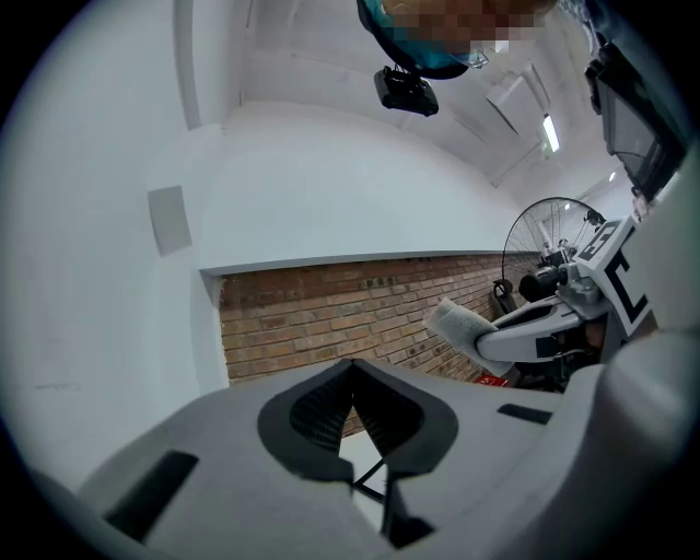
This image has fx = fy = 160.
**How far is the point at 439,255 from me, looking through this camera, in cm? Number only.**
104.5

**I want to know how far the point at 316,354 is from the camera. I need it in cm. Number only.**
68.2

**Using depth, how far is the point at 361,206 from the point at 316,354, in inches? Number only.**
30.6

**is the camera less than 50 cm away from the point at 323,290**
No

